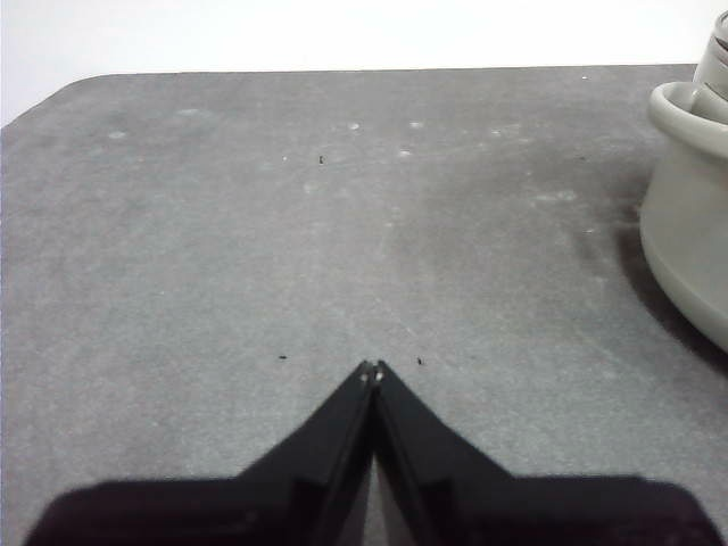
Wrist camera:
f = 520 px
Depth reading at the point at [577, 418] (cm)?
24.1 cm
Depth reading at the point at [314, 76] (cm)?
67.8 cm
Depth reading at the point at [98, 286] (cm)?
32.4 cm
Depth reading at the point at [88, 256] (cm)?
35.0 cm
